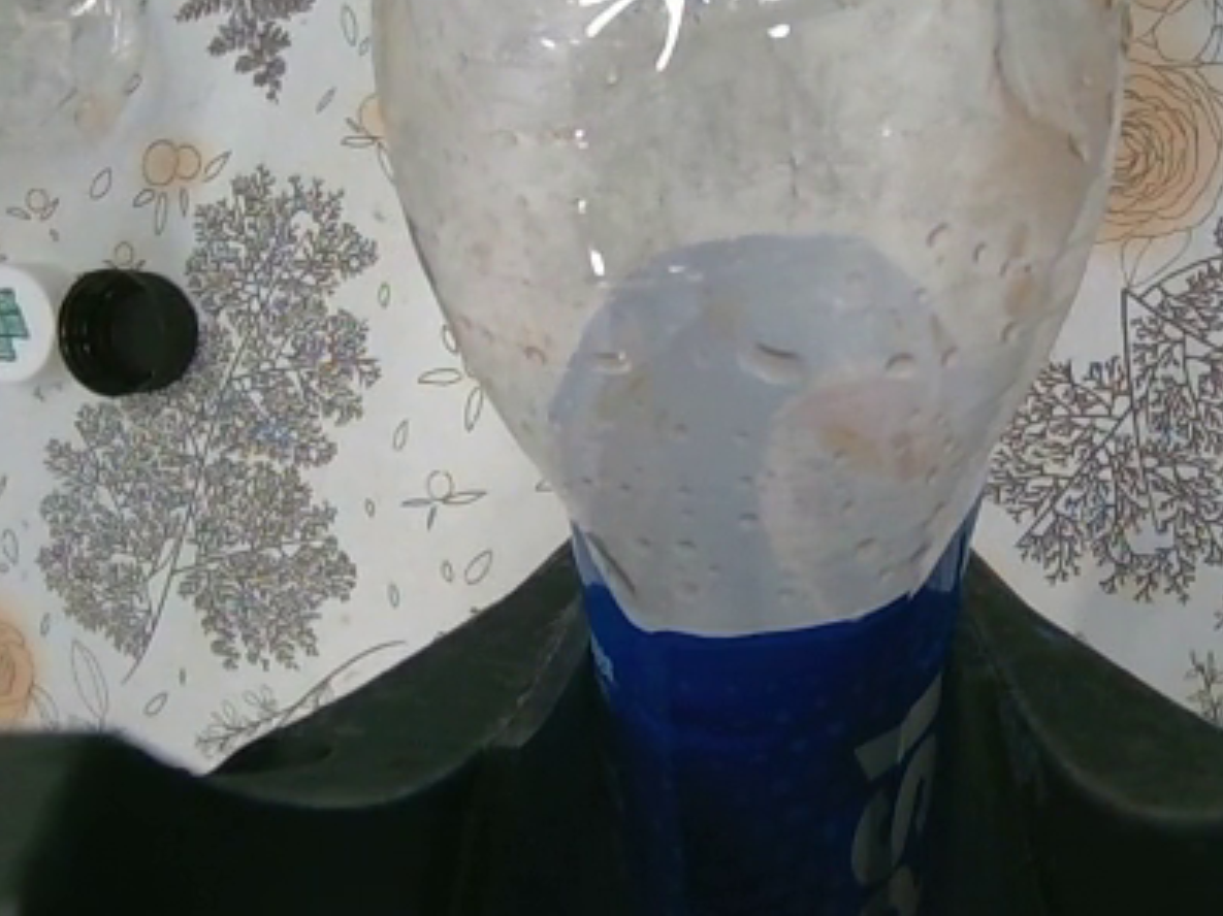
Give your best guess for how wide the black cap @ (128, 332) is. (Unit: cm) Number only. -> 3.2
which of the blue Pepsi label and the black cap @ (128, 332) does the camera see from farther away -> black cap
distance camera the white cap @ (4, 301)
(Unit: cm) Number only. -> 29.0
